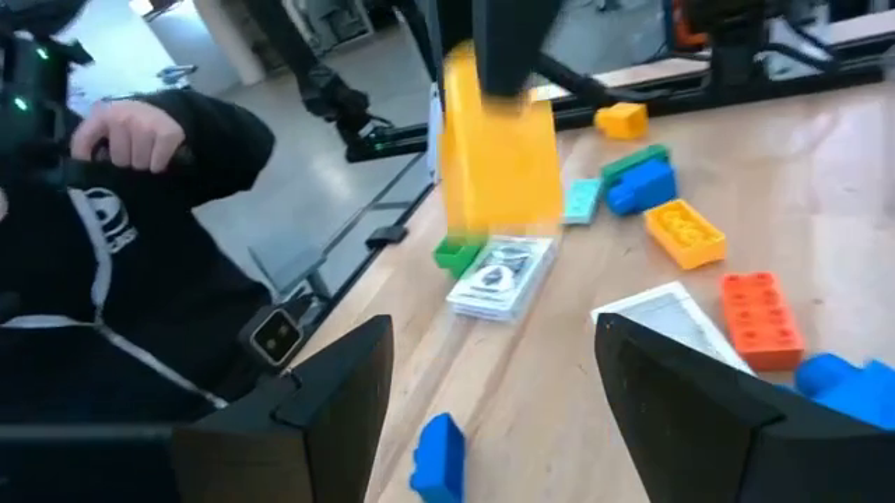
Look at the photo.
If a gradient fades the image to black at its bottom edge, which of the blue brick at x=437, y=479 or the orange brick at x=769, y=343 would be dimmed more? the blue brick
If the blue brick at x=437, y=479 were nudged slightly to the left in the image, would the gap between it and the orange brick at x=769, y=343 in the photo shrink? no
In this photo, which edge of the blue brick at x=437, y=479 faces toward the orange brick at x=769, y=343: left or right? right
